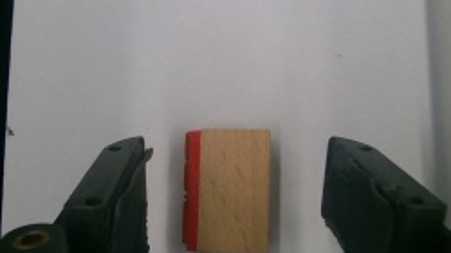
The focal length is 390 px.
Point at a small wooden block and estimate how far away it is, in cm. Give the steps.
Pixel: (231, 190)
Edges: (185, 190), (270, 192)
Size in the image = √((270 − 185)² + (192 − 190)²) = 85 px
True size ≈ 2.5 cm
Distance = focal length × true size / size in the image = 390 × 2.5 / 85 = 11.5 cm
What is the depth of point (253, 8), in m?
0.134
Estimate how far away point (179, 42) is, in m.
0.135
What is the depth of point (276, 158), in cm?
12.9
